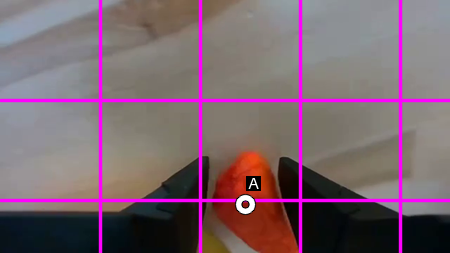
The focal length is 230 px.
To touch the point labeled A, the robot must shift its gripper 0.1 inches to the left, 0.3 inches down and 0.7 inches back.
